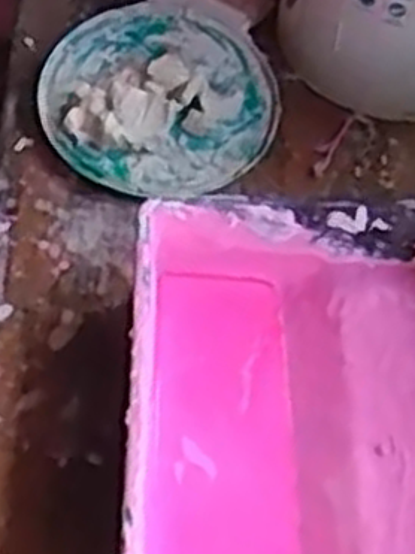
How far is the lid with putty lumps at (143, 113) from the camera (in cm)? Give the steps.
Endpoints: (36, 102), (280, 102)
Physical size ≈ 16.6 cm
Apparent size = 280 - 36 = 244 px
Focal length ≈ 1100 px
Distance from the camera = focal length * physical size / apparent size = 1100 * 16.6 / 244 = 74.8 cm
